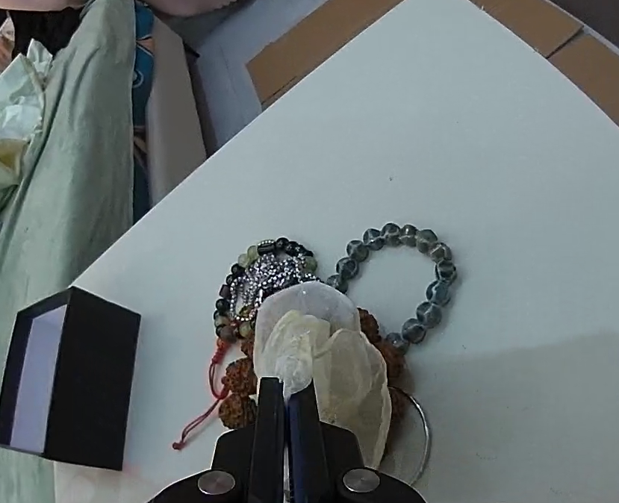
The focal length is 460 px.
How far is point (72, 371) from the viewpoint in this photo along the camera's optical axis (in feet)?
0.838

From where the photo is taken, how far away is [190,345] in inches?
10.70

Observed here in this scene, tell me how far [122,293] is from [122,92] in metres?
0.653

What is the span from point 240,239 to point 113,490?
190 mm

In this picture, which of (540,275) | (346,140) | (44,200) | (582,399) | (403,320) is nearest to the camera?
(582,399)

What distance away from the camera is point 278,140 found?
29.9 centimetres

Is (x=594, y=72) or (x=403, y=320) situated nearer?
(x=403, y=320)

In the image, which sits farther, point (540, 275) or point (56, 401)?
point (56, 401)

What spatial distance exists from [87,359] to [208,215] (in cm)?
12.8

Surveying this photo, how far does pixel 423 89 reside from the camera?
239 mm

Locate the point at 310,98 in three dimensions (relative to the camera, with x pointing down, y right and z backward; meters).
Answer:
(-0.102, 0.001, -0.297)

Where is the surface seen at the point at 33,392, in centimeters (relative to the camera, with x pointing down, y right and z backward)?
(11.3, -22.1, -31.1)

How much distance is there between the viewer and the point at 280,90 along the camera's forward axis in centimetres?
113.4

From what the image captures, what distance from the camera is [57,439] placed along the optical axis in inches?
9.09

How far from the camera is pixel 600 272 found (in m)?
0.149

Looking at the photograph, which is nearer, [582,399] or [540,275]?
[582,399]

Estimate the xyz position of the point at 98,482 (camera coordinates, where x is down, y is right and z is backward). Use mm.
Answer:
(162, -147, -270)

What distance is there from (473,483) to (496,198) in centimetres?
11.7

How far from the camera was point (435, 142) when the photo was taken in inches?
8.72

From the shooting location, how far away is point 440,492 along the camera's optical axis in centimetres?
15.3

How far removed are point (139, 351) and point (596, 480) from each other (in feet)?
0.929

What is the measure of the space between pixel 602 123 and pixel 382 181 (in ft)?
0.376

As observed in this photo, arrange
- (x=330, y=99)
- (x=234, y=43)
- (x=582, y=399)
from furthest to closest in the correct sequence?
(x=234, y=43) > (x=330, y=99) > (x=582, y=399)
